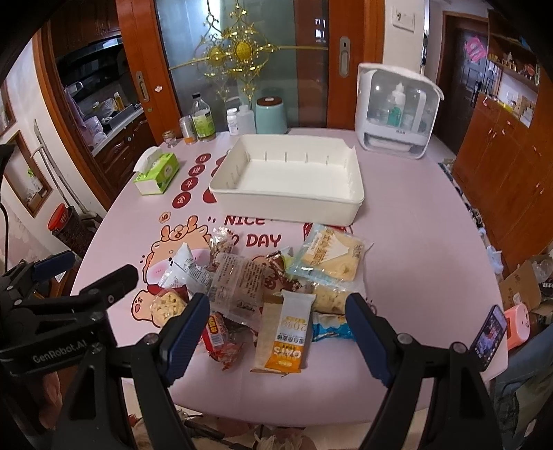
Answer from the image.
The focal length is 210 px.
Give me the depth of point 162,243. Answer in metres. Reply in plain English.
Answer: Point 162,243 is at a depth of 0.447 m.
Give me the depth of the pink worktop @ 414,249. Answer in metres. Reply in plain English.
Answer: The pink worktop @ 414,249 is at a depth of 0.394 m.
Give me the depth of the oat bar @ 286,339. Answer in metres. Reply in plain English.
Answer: The oat bar @ 286,339 is at a depth of 0.278 m.
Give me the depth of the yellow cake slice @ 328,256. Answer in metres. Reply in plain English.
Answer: The yellow cake slice @ 328,256 is at a depth of 0.348 m.
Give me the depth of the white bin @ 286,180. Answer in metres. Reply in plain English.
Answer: The white bin @ 286,180 is at a depth of 0.539 m.
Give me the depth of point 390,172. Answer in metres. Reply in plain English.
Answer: Point 390,172 is at a depth of 0.551 m.
